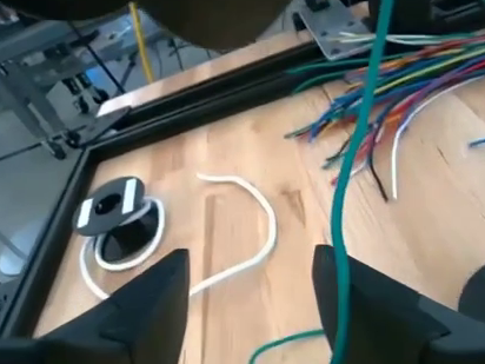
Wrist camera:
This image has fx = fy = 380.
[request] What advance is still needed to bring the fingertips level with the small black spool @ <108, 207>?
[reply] ~209 millimeters
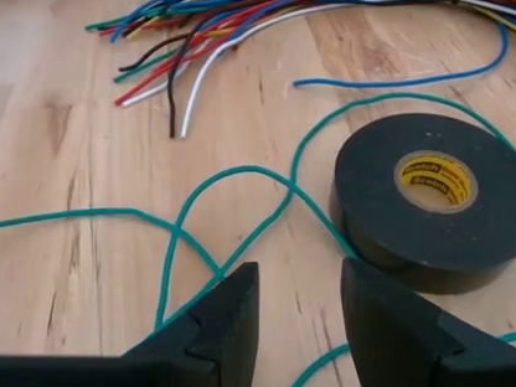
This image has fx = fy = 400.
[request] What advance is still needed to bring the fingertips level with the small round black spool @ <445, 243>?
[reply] ~29 millimeters
